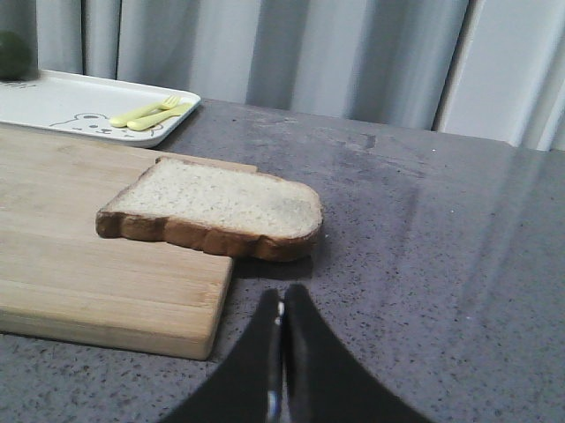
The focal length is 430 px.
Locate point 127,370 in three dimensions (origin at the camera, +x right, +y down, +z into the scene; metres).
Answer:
(-0.070, 0.078, 0.202)

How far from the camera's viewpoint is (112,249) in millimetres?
261

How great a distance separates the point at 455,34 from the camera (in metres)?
0.69

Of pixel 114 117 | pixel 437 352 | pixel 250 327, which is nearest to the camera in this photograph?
pixel 250 327

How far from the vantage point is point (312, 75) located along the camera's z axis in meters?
0.73

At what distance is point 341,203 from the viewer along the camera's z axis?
41.3 cm

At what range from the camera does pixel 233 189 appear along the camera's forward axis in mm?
329

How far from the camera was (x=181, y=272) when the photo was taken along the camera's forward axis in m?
0.25

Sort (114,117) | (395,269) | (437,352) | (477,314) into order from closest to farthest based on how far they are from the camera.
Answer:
1. (437,352)
2. (477,314)
3. (395,269)
4. (114,117)

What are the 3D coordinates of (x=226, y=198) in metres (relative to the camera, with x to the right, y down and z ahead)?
(-0.038, -0.002, 0.311)

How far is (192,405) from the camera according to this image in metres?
0.07

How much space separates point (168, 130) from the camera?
1.633ft

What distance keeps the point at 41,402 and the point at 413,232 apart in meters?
0.29

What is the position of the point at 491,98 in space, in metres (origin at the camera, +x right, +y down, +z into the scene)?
(0.342, -0.167, 0.709)

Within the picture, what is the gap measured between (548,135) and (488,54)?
166 mm

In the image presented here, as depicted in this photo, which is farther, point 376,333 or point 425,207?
point 425,207

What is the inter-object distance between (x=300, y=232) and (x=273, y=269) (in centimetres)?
3.5

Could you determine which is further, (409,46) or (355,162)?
(409,46)

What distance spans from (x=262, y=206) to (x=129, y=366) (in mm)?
140

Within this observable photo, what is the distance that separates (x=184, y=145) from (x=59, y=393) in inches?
13.69

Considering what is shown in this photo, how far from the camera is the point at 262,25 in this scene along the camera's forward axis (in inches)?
27.58

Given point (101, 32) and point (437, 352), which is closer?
point (437, 352)

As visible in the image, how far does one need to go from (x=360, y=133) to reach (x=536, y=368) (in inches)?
18.56
